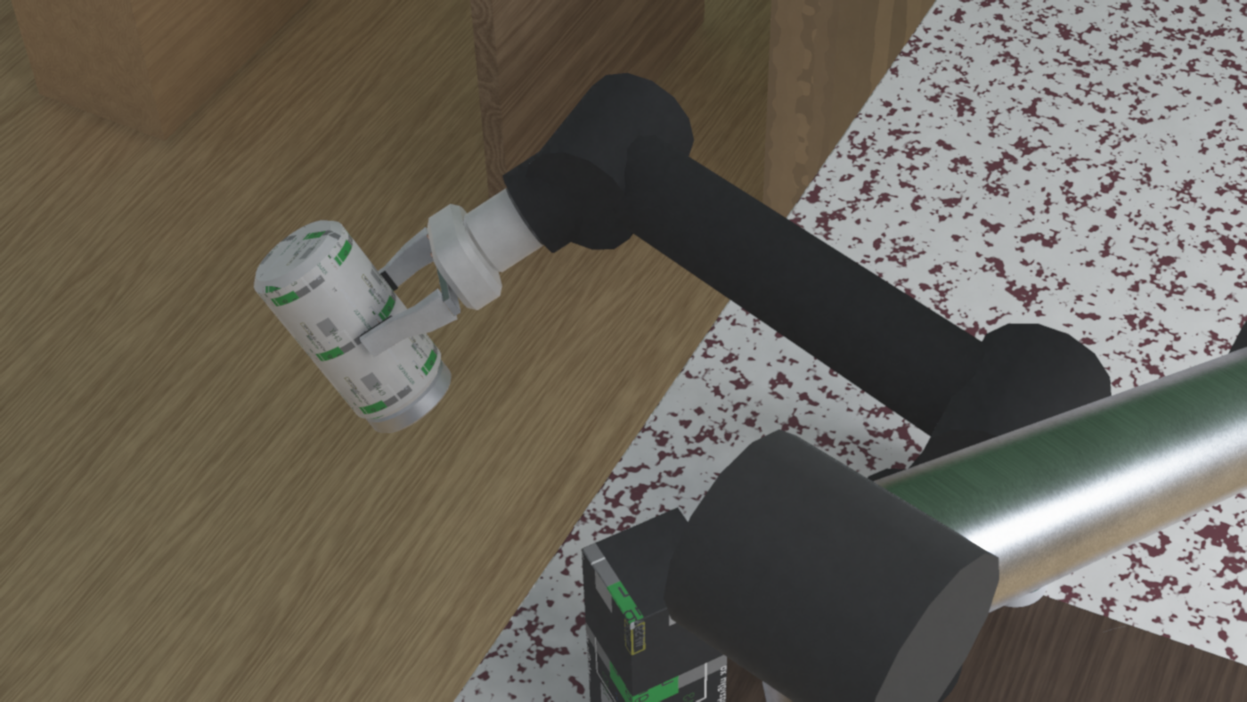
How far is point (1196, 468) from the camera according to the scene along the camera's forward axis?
841mm

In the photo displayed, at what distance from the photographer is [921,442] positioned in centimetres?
157.0

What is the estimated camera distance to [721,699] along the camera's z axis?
134.1 centimetres

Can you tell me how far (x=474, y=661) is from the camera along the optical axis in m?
2.24

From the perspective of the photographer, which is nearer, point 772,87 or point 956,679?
point 956,679

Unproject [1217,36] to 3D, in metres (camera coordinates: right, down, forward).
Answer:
(0.562, -0.297, 1.900)

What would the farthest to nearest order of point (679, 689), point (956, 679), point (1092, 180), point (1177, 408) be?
point (1092, 180) → point (956, 679) → point (679, 689) → point (1177, 408)

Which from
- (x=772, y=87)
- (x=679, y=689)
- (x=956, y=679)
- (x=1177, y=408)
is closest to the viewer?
(x=1177, y=408)

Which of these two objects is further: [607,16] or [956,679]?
[607,16]

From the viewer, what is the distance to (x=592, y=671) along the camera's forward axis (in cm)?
135.5

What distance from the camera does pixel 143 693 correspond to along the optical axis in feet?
7.29

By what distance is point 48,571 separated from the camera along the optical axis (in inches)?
92.08

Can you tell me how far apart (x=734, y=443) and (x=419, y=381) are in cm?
26.8

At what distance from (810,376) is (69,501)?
1.15 m

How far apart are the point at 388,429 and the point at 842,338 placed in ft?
1.25

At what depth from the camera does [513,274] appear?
8.705 feet

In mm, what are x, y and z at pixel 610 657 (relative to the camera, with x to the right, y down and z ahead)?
(-8, 198, 1298)

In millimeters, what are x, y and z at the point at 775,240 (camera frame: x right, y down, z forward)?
(99, -72, 1305)

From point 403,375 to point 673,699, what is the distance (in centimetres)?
31.4

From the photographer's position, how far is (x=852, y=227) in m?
1.74

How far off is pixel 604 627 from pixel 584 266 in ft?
4.62

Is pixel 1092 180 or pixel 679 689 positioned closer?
pixel 679 689

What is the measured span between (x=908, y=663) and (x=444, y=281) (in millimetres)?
800
